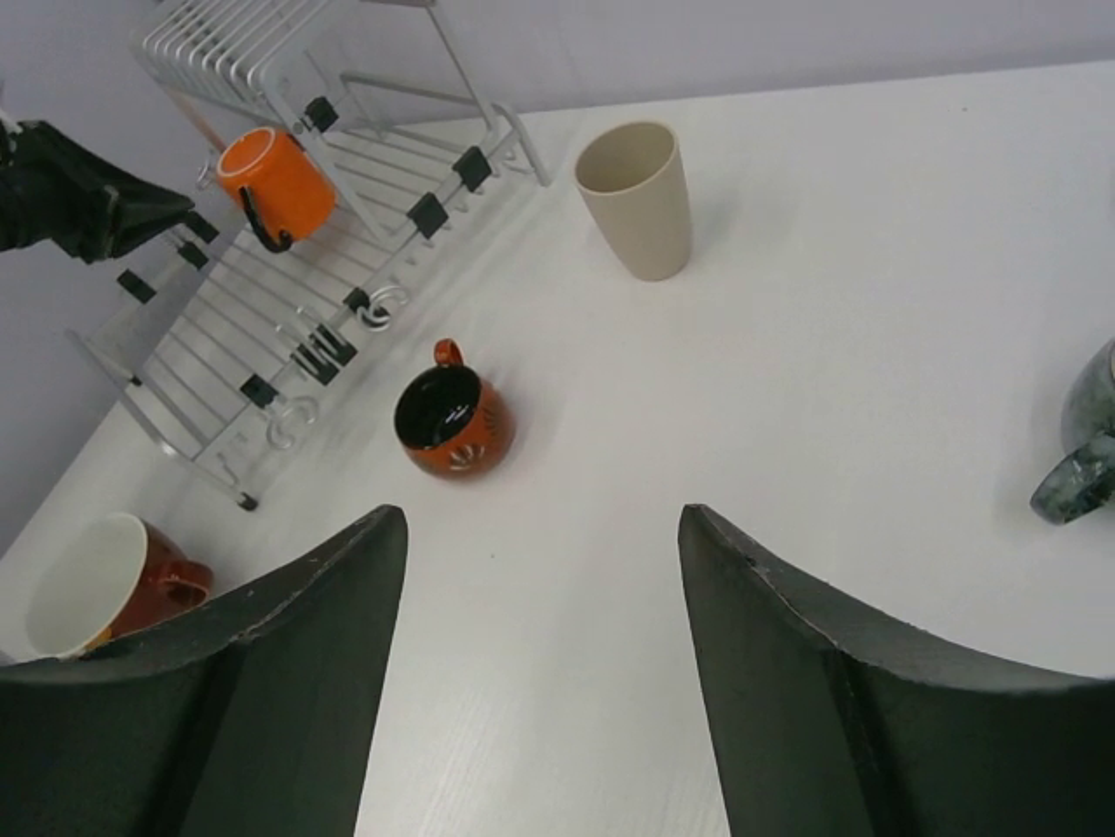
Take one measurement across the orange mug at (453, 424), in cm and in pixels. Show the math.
Physical size: about 8.9 cm
Edges: (415, 381), (491, 467)
Size in pixels = sqrt((491 - 415)^2 + (467 - 381)^2) = 115 px
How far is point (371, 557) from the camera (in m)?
0.12
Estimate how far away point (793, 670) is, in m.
0.08
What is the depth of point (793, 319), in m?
0.49
